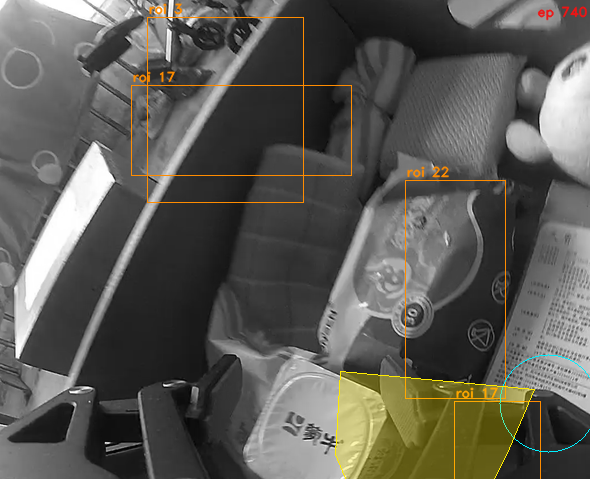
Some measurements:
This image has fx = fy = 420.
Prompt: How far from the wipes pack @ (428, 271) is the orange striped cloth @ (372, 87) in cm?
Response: About 15.3 centimeters.

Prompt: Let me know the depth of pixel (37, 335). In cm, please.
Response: About 103.7 centimeters.

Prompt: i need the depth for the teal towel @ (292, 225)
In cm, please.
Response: About 26.1 centimeters.

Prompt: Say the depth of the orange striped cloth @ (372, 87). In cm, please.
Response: About 28.4 centimeters.

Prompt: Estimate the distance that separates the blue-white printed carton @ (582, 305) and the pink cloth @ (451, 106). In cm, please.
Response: About 14.7 centimeters.

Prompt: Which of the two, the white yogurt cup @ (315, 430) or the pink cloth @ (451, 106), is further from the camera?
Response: The pink cloth.

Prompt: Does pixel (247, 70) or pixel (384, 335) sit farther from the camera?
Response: Pixel (247, 70).

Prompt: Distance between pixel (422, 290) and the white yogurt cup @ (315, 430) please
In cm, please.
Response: About 8.1 centimeters.

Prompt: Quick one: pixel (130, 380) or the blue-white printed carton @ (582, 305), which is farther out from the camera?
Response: Pixel (130, 380).

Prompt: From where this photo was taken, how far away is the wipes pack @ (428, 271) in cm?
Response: About 19.1 centimeters.

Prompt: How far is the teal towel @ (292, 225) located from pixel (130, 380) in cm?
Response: About 15.0 centimeters.

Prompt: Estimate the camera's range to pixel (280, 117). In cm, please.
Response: About 29.7 centimeters.

